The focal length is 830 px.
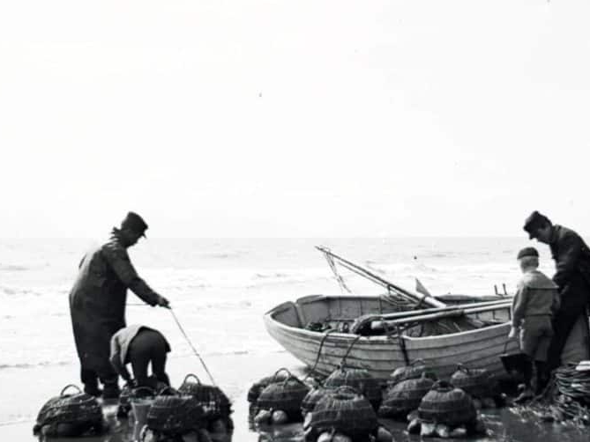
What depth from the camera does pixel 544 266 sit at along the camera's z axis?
5881 centimetres

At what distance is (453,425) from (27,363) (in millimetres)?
10147

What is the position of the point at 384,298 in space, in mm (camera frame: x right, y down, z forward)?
(1584, 1374, 14634)

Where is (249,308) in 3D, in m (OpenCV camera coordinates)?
(-1.48, 2.85, 26.93)

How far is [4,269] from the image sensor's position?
49.0 metres

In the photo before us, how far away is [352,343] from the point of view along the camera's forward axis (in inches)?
414

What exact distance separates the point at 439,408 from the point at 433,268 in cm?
4835

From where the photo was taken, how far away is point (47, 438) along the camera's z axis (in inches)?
341

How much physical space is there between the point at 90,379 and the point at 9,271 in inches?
1580

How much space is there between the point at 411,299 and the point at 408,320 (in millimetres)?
2575

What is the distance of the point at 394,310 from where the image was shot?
47.0 feet

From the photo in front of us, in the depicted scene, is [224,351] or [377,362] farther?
[224,351]

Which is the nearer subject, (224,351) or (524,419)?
(524,419)

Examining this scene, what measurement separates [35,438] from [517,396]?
5763mm

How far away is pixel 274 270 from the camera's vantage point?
5196 centimetres

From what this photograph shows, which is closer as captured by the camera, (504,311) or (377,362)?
(377,362)

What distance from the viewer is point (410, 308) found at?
1367cm

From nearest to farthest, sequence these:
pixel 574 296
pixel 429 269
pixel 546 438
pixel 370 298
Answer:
pixel 546 438 < pixel 574 296 < pixel 370 298 < pixel 429 269

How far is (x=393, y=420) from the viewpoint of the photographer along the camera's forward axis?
29.4 ft

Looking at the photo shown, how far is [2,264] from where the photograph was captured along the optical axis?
52107 mm

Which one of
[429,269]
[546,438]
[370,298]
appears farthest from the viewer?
[429,269]

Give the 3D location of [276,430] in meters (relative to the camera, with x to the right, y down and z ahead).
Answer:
(-0.20, 2.23, 8.78)

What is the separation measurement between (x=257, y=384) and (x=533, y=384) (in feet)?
10.7
